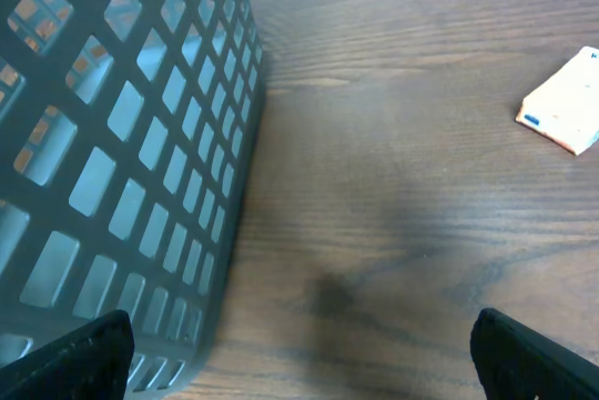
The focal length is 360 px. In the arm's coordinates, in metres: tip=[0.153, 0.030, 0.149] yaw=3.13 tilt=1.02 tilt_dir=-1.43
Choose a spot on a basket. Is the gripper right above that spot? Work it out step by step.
Basket: pixel (105, 90)
Spot straight below the gripper: (360, 380)
Error right in the image ≈ -0.072 m
Error up in the image ≈ 0.087 m
Image right, in the arm's axes = (cos(yaw), sin(yaw)) = (cos(3.13), sin(3.13)) = (-1.000, 0.012)
Image up, in the arm's axes = (-sin(yaw), cos(yaw)) = (-0.012, -1.000)
Move = error right * image right + error up * image up = -0.072 * (-1.000, 0.012) + 0.087 * (-0.012, -1.000) = (0.071, -0.088) m
New position = tip + move = (0.153, 0.030) + (0.071, -0.088) = (0.224, -0.058) m
Distance to move = sqrt(0.071^2 + (-0.088)^2) = 0.113 m
Lined up (within 0.02 m)? 0.113 >= 0.02, so no
